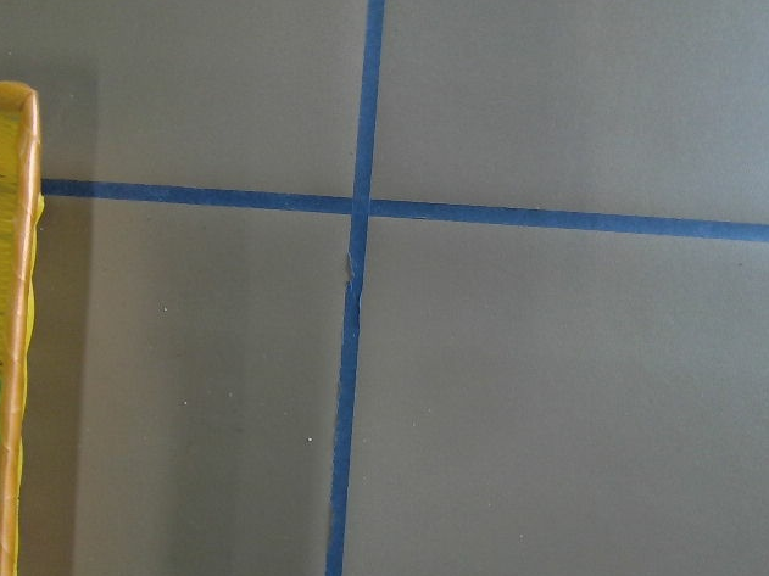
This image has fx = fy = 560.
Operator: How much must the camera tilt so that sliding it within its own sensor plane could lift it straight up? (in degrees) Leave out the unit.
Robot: 89
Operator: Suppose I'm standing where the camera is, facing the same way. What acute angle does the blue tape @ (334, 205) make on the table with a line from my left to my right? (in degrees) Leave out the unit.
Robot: 4
